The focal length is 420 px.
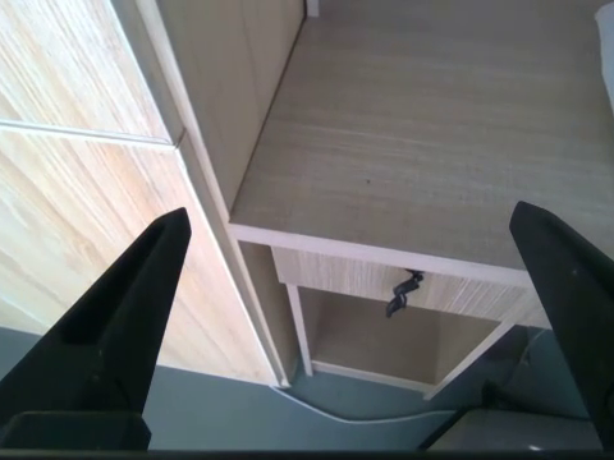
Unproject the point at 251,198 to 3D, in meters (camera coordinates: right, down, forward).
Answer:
(-0.052, -0.030, 0.398)

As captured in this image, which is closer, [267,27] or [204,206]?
[204,206]

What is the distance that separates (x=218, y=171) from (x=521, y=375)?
3.146 feet

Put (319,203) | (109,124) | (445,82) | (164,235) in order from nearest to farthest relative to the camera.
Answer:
(164,235) < (109,124) < (319,203) < (445,82)

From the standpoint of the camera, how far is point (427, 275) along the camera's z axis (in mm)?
417

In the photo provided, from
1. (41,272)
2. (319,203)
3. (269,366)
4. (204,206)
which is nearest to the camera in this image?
(204,206)

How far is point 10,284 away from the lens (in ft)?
2.11

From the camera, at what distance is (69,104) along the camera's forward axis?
10.56 inches

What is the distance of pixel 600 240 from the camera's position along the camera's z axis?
1.197 feet

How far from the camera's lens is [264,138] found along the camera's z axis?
43.5 cm

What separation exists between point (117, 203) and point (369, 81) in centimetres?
30.2

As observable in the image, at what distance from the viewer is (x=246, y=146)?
1.320 ft

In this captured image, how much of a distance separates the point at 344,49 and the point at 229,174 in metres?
0.25

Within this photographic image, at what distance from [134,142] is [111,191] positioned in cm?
7.9

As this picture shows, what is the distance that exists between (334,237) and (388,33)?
305mm

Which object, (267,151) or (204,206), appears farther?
(267,151)

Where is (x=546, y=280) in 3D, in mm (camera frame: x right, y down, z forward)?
(64, 14, 111)

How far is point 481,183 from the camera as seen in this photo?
0.40m

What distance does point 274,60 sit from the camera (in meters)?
0.45

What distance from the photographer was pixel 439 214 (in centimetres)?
38.3

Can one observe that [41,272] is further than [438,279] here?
Yes

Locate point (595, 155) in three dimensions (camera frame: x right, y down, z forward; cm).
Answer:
(29.0, -7.5, 41.6)

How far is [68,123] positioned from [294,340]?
0.69m
